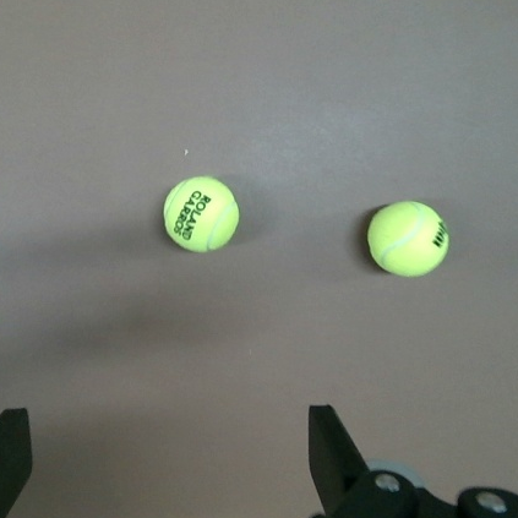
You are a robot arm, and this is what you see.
Along its own axes, the gripper should go toward the yellow-green tennis ball located at (407, 234) by 7.5 in right and 1.5 in up.
